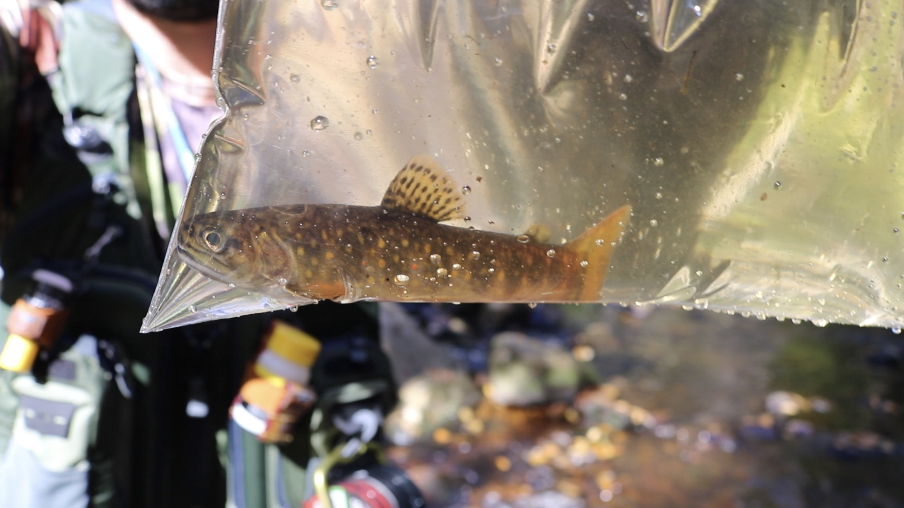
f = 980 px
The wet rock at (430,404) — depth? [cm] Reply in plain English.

The distance from the camera to the wet rock at (430,404) is 153.4 centimeters.

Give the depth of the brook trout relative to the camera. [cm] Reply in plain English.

From the viewpoint of this photo, the brook trout is 37.9 centimeters away.

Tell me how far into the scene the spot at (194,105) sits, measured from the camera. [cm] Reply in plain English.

The camera's distance to the spot at (194,105) comes out to 64.3 centimeters.

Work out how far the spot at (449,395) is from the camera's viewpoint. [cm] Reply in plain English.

The spot at (449,395) is at a depth of 155.0 centimeters.

